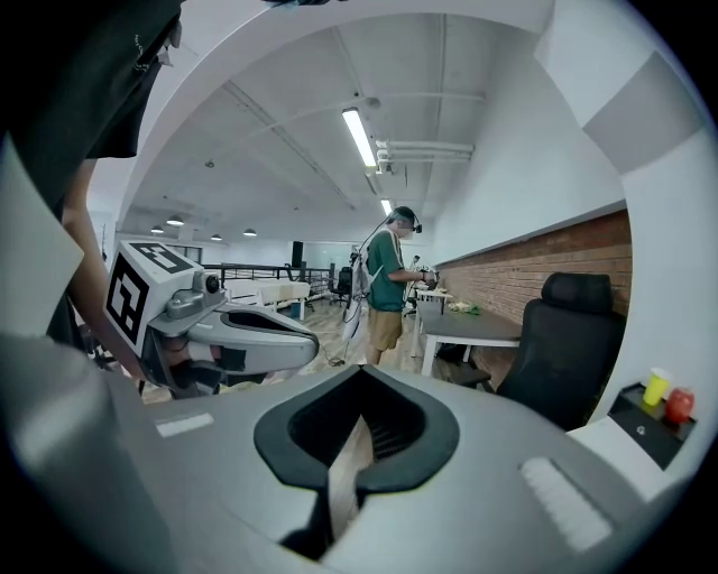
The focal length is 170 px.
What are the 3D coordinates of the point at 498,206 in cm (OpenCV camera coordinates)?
(126.0, -69.7, 121.8)

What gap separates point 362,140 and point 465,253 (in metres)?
2.19

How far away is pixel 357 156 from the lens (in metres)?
2.95

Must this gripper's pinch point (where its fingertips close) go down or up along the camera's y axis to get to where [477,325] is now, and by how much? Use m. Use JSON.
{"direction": "down", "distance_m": 0.259}

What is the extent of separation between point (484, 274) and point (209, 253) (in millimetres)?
7598

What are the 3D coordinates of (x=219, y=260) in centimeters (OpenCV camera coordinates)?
(-498.2, -78.2, 490.2)

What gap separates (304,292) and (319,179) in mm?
2810

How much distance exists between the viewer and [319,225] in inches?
213.23

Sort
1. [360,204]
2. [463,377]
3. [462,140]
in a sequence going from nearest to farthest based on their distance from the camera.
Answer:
[463,377]
[462,140]
[360,204]

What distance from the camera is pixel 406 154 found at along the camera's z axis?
6.651 feet

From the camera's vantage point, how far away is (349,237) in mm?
5457

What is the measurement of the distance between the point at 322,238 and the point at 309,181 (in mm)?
1983

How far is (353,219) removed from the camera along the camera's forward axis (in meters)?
5.36

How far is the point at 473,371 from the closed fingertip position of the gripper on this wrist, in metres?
0.88

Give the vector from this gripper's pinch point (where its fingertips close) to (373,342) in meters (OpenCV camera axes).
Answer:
(0.107, 0.445, 1.254)

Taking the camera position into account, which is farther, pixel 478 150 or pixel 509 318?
pixel 478 150

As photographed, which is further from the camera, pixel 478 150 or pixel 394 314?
pixel 478 150

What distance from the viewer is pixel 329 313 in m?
4.07

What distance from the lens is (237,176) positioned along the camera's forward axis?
3.21 m

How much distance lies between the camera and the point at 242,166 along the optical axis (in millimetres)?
2881

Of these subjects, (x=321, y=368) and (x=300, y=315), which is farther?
(x=300, y=315)

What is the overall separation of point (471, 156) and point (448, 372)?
2.77m

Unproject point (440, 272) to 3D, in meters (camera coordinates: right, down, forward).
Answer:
(2.257, -0.282, 4.549)

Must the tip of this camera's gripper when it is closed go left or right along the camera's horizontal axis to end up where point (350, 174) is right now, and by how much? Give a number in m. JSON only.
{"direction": "left", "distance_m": 0.242}

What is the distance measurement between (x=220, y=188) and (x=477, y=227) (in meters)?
5.97

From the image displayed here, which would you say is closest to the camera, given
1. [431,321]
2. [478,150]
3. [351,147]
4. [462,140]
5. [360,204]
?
[431,321]

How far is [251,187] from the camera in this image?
3771 millimetres
